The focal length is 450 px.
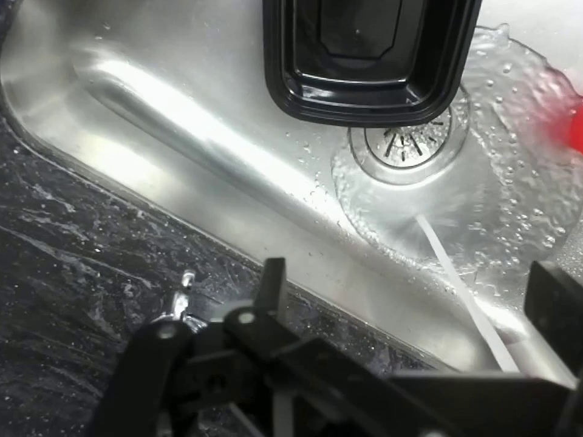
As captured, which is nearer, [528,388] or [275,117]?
[528,388]

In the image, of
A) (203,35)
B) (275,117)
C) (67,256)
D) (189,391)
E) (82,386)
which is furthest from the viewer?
(275,117)

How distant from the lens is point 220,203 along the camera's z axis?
336 mm

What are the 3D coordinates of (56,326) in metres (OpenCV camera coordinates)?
(-0.154, 0.071, 0.307)

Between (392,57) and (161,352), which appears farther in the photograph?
(392,57)

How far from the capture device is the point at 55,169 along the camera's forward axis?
0.26m

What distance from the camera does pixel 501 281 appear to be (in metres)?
0.49

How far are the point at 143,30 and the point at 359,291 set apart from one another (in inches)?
10.43

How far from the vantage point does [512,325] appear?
0.51 meters

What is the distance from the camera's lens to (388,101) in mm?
359

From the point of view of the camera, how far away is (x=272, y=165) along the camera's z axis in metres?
0.40

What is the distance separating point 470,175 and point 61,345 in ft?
1.22

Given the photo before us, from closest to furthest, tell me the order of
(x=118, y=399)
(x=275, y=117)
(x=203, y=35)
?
(x=118, y=399)
(x=203, y=35)
(x=275, y=117)

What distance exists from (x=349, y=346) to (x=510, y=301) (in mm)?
278

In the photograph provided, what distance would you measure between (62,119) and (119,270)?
9.9 centimetres

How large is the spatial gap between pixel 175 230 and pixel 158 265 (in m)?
0.03

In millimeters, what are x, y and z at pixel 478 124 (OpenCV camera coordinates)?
(174, -88, 404)

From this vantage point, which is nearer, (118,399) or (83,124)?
(118,399)

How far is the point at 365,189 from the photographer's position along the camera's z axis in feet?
1.40

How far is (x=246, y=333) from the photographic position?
0.11m

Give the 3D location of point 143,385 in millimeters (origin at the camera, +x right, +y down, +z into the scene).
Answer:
(-29, 33, 92)

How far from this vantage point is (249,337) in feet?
0.35

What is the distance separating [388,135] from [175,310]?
0.786 feet
